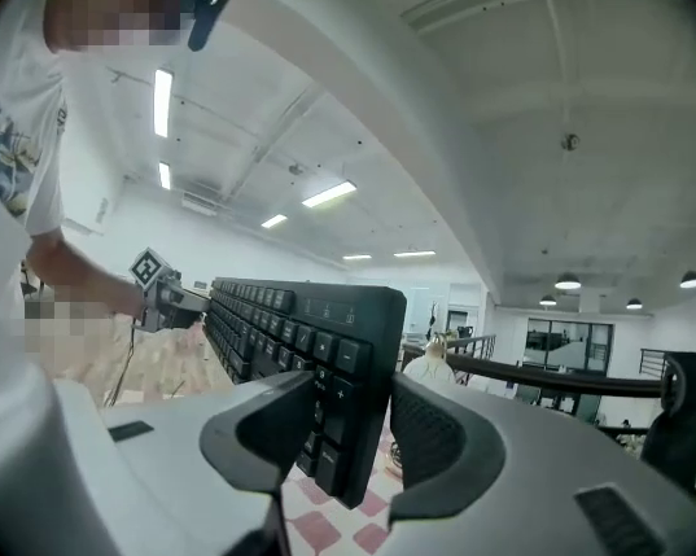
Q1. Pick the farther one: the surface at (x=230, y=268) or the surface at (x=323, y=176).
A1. surface at (x=230, y=268)

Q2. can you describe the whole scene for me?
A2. a gripper is holding a black keyboard up over a surface with a red and white checkered pattern. a person in a white t-shirt stands on the left, in a big white room with bright ceiling lights. there's a dark railing and some windows off to the right.

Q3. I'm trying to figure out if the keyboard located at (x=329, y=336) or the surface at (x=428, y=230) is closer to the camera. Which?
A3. keyboard located at (x=329, y=336)

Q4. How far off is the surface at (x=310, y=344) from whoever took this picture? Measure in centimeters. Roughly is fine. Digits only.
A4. 12

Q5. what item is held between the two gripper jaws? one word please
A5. keyboard

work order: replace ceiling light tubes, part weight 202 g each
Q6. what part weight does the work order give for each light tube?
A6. 202 g each

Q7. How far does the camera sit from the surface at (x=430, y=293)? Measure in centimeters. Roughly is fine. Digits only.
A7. 573

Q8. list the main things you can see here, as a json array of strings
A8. ["keyboard", "gripper jaws", "person", "ceiling lights", "checkered cloth", "railing", "windows"]

